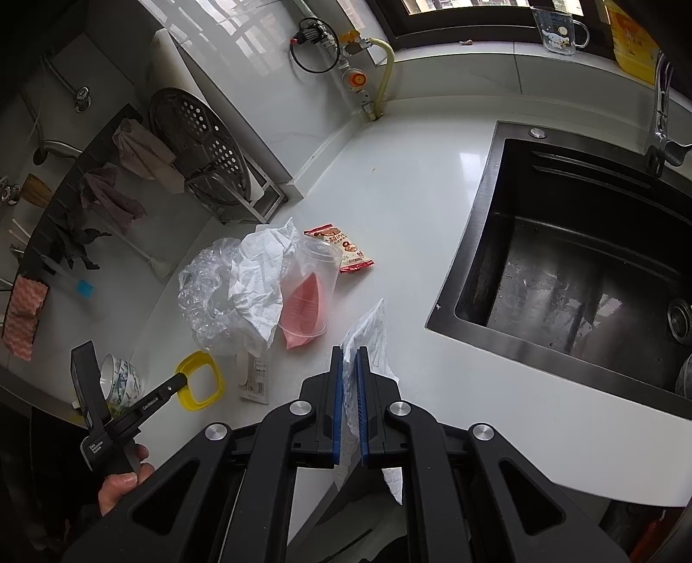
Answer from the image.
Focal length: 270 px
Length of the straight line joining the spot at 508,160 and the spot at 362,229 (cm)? 30.2
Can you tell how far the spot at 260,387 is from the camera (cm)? 31.5
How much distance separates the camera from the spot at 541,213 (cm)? 42.9
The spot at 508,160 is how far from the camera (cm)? 36.5
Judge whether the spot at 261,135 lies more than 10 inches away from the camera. Yep
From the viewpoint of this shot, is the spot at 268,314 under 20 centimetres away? Nope
